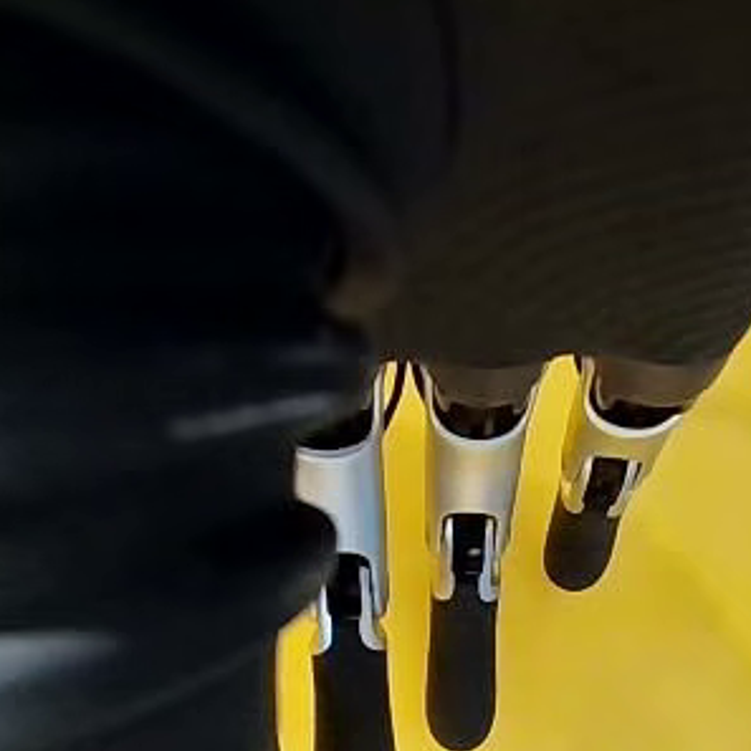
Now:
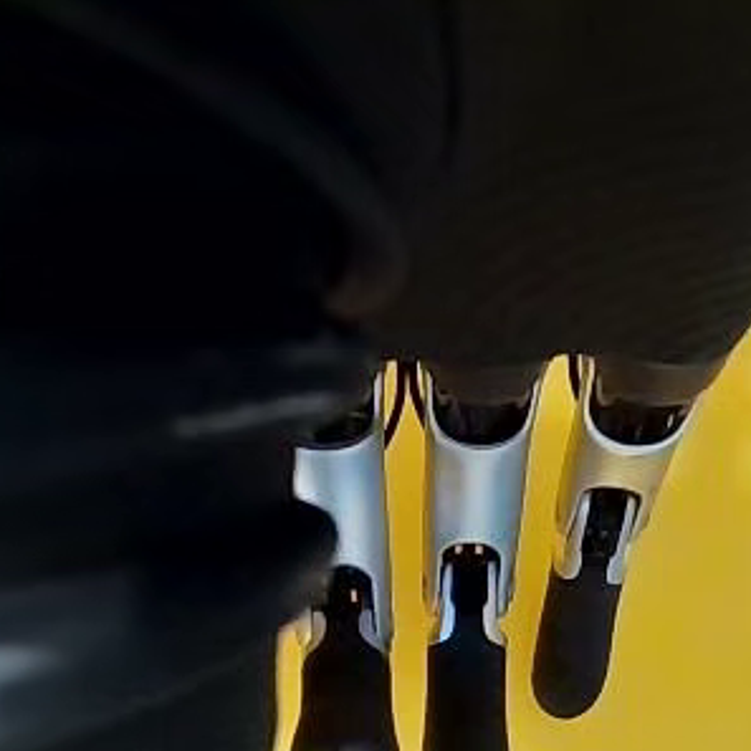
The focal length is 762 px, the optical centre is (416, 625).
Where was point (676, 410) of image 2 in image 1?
on the gripper
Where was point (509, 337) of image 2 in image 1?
on the gripper
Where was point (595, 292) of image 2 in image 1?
on the gripper
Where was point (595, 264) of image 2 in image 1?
on the gripper
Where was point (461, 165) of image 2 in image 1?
on the gripper
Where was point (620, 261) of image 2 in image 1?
on the gripper
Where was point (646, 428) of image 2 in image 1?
on the gripper
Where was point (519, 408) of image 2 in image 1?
on the gripper
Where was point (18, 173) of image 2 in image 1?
on the gripper
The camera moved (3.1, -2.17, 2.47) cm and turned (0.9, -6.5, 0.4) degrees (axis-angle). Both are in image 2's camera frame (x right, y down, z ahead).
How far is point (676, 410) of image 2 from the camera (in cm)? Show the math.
Match in image 1: it moves with the camera, so can't triangulate
Estimated depth ≈ 10.8 cm
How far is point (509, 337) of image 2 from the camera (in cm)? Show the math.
Match in image 1: it moves with the camera, so can't triangulate
Estimated depth ≈ 7.5 cm
